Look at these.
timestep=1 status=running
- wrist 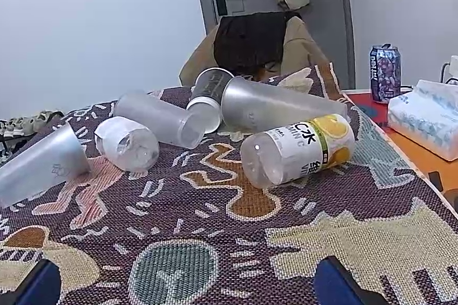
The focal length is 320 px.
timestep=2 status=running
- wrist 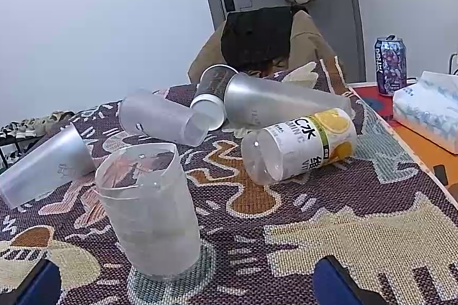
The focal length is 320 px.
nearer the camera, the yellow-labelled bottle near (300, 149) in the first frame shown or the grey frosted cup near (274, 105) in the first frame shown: the yellow-labelled bottle
